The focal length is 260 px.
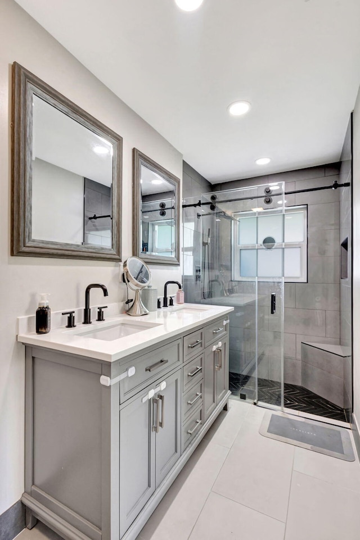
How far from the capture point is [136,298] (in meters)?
1.81

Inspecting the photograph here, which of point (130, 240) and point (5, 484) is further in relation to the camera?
point (130, 240)

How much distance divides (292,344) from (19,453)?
9.21 ft

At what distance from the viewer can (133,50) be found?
145 centimetres

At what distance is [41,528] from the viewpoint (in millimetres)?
1252

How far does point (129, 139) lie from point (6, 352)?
5.24 ft

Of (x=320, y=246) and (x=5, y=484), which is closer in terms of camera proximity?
(x=5, y=484)

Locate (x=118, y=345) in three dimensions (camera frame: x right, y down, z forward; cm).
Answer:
(-26, 32, 109)

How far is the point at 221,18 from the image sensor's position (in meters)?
1.25

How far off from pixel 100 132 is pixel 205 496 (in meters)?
2.25

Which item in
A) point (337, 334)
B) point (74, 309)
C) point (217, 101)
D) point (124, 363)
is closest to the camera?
point (124, 363)

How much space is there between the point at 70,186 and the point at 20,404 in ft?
3.83

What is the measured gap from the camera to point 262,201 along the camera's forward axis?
256cm

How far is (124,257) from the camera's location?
74.2 inches

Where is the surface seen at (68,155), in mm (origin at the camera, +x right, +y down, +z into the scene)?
(-641, -656, 1483)

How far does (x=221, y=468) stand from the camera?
164 centimetres

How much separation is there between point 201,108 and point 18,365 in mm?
2037

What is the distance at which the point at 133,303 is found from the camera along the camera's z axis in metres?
1.86

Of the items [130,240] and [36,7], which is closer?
[36,7]

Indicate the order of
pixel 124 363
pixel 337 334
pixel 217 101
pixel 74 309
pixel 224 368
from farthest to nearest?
pixel 337 334 → pixel 224 368 → pixel 217 101 → pixel 74 309 → pixel 124 363

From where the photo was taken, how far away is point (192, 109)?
1951mm

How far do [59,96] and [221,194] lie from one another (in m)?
1.78

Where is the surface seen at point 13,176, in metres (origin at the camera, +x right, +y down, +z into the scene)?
(-0.76, -0.43, 1.18)
